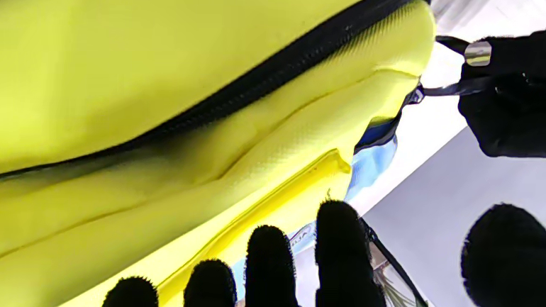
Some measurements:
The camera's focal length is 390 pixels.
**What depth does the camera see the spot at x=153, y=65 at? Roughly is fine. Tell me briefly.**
4 inches from the camera.

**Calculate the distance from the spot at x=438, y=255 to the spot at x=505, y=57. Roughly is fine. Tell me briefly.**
Close to 35 inches.

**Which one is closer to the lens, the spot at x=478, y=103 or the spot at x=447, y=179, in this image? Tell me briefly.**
The spot at x=478, y=103 is in front.

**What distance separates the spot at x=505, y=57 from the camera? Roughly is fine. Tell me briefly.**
Its depth is about 8 inches.

